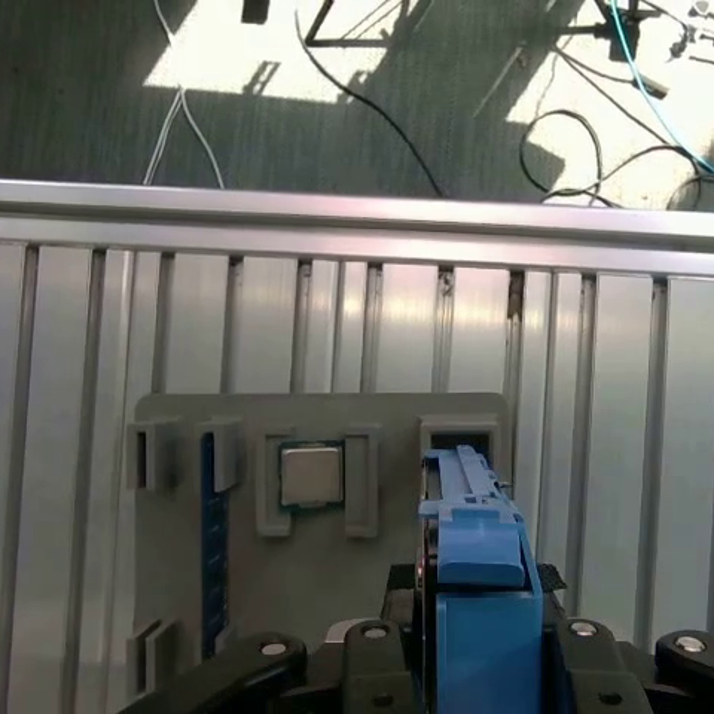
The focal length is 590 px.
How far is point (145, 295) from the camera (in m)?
0.337
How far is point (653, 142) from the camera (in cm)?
117.4
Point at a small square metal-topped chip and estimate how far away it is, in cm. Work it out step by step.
Position in the image: (310, 469)
Edge pixels: (311, 445), (311, 506)
Size in pixels = 506 − 445 = 61 px
Actual size ≈ 3.3 cm
Depth = focal length × actual size ÷ size in pixels = 590 × 3.3 ÷ 61 = 31.9 cm
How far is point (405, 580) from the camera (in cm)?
14.9
